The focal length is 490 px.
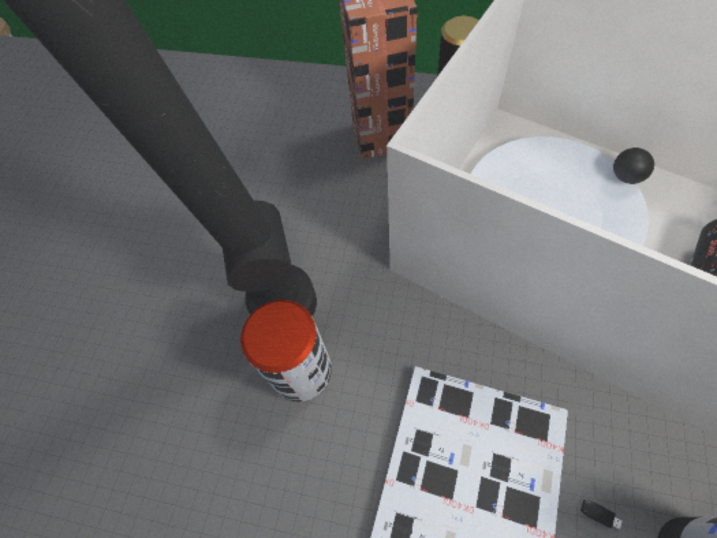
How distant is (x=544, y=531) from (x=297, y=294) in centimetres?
31.9

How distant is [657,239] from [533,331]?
0.207 meters

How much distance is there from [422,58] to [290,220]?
4.030 feet

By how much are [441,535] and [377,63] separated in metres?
0.468

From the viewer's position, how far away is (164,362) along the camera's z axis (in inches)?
21.46

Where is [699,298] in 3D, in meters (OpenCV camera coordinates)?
(0.231, 0.019, 0.329)

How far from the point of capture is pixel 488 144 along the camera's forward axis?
2.127ft

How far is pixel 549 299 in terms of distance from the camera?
1.429 ft

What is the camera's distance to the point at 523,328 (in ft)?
1.672

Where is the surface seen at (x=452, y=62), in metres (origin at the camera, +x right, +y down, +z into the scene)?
(0.083, -0.182, 0.418)

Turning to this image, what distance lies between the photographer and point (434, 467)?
46.3cm

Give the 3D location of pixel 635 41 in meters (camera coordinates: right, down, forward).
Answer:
(0.293, -0.241, 0.501)

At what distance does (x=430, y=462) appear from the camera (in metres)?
0.466

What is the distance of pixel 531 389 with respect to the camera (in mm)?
504

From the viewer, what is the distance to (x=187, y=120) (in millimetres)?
286

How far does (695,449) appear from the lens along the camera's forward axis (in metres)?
0.469

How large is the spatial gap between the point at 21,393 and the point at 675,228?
767mm
